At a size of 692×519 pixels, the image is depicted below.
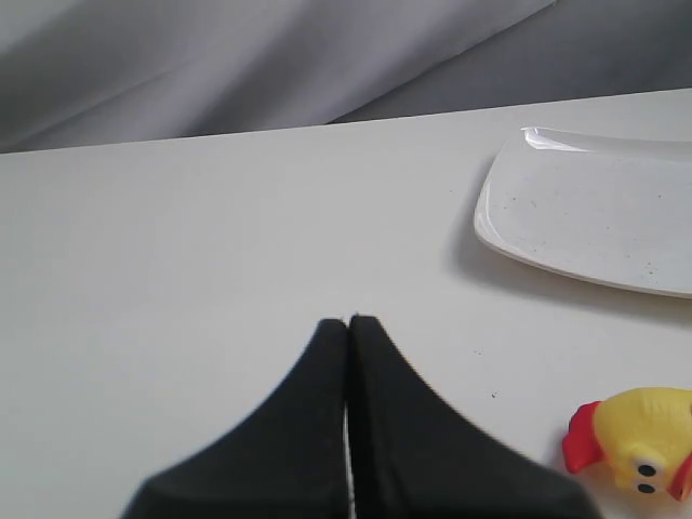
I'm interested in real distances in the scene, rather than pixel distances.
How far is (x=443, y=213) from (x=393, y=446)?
0.416 m

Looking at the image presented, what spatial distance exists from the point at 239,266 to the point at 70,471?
0.613ft

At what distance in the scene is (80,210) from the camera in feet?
1.782

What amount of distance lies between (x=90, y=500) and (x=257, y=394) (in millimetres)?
100

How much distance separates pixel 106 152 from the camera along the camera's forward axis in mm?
660

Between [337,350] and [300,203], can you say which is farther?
[300,203]

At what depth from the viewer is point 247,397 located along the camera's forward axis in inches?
12.74

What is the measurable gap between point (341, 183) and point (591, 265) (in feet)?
0.809

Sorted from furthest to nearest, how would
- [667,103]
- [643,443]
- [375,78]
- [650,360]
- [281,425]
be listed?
[375,78], [667,103], [650,360], [643,443], [281,425]

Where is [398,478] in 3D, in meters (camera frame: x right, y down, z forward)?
(0.006, 0.026, 0.057)

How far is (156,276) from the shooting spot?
43.6 centimetres

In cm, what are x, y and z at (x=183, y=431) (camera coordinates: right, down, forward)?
(-9.2, 11.3, 30.8)

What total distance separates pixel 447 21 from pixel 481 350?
2.002 feet

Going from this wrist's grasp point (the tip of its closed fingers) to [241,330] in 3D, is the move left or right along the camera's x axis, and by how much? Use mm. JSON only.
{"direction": "left", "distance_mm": 73}

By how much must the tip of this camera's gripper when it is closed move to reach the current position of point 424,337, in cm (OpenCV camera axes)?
(5.1, 3.5, 23.0)

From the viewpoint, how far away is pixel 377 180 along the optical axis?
1.757ft

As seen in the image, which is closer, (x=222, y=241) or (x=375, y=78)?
(x=222, y=241)

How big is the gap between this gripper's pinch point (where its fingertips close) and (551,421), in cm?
21.5

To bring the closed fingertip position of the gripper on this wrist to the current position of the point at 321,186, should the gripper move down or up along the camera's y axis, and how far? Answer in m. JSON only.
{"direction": "up", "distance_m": 0.081}

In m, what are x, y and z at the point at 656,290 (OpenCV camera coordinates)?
(0.201, 0.035, 0.346)

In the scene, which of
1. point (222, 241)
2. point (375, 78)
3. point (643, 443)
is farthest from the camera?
point (375, 78)

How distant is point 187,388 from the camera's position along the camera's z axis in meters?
0.334

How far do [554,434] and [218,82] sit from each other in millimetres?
693

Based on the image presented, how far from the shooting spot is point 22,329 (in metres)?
0.398

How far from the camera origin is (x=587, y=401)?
0.977 feet

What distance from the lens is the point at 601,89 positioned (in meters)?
0.889

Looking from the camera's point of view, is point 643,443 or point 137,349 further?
point 137,349
